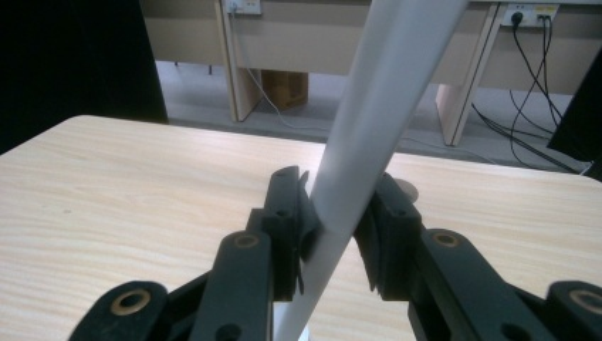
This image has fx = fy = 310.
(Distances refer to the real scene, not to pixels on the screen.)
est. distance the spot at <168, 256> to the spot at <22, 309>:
0.116 m
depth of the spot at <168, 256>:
0.297 m
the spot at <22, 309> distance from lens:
0.256 m
